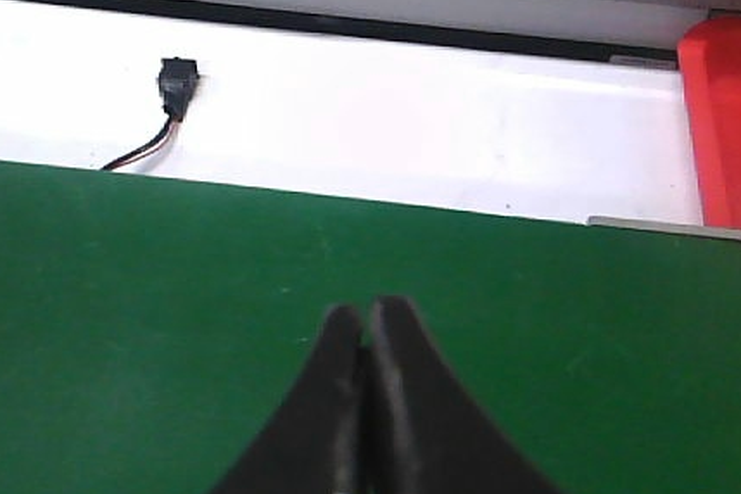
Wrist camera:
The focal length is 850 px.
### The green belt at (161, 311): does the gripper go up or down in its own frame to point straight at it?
Shift down.

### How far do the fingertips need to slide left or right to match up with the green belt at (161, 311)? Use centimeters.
From here, 8.2 centimeters left.

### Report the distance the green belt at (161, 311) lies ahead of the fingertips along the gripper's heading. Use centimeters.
It's 19.0 centimeters.

